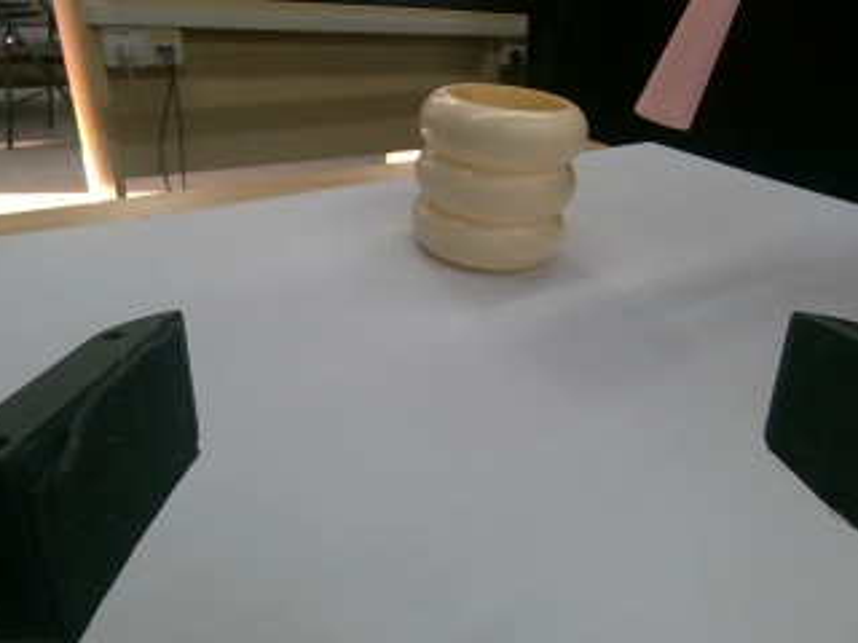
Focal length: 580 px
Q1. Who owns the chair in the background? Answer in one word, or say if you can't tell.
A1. Unknown

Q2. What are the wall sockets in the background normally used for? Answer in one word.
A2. Power

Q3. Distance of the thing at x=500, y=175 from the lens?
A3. Looks like 340 mm.

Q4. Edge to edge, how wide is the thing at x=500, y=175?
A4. About 98 mm.

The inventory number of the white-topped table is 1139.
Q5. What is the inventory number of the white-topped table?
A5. The table's inventory number is 1139.

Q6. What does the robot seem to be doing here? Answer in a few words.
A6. Reaching toward a cream object

